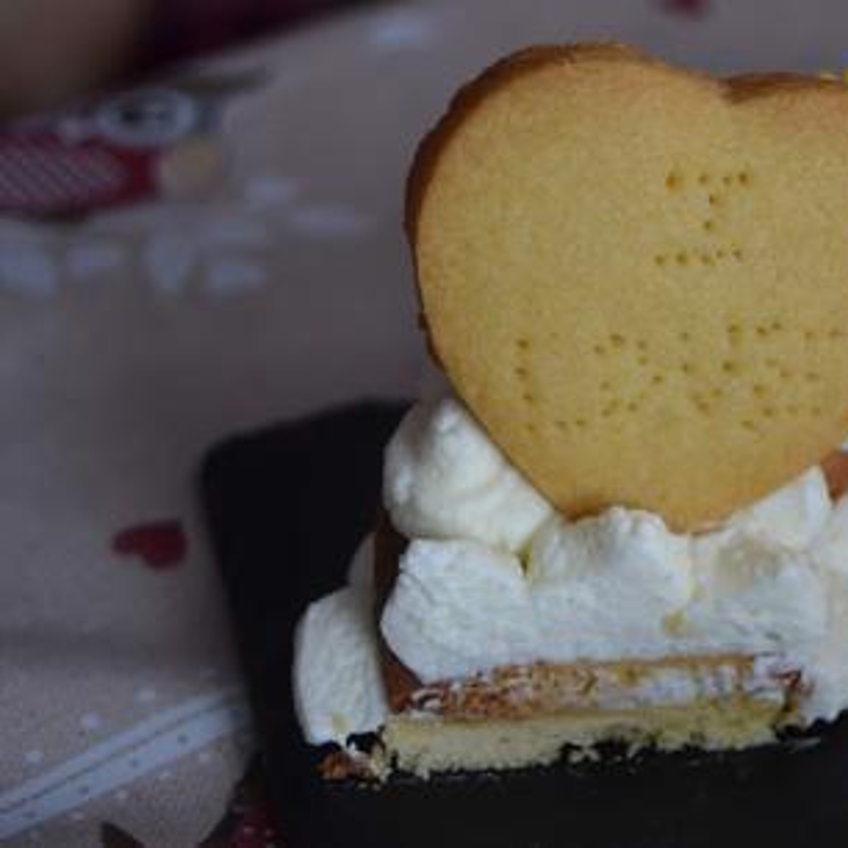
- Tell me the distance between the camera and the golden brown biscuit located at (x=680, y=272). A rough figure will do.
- 14 inches from the camera.
